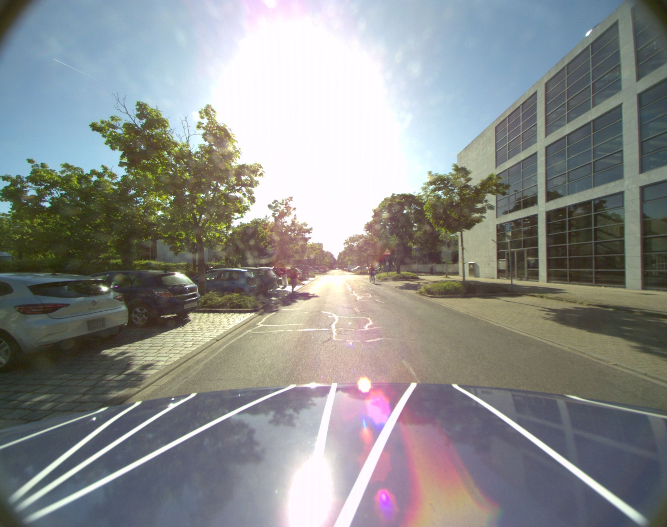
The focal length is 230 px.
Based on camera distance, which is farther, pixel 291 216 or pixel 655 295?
pixel 291 216

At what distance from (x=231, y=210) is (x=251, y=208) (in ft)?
2.72

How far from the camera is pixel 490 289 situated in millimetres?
11902

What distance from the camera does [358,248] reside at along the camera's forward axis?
49079mm

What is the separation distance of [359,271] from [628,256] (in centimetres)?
4144

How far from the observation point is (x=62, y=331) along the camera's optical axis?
12.2ft

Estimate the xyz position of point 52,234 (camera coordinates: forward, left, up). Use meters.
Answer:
(24.61, 29.63, 3.30)

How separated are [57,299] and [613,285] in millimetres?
26551

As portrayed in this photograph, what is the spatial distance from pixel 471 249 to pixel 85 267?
3203 cm

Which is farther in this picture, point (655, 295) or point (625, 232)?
point (625, 232)

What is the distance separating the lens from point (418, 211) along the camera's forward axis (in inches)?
916

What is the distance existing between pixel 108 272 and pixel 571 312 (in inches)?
870

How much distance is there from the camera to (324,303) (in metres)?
10.7

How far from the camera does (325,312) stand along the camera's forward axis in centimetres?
854

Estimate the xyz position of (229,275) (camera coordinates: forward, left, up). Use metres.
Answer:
(10.49, 4.73, -0.41)

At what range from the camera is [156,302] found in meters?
5.89

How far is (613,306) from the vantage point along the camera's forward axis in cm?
845

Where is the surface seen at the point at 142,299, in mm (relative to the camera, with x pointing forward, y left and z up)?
(5880, 4819, -830)

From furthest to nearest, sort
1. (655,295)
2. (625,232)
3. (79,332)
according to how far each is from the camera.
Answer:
1. (625,232)
2. (655,295)
3. (79,332)

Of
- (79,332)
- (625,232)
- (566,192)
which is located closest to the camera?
(79,332)

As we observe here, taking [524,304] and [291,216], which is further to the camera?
[291,216]

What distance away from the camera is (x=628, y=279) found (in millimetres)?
12411

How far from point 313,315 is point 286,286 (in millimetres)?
10726
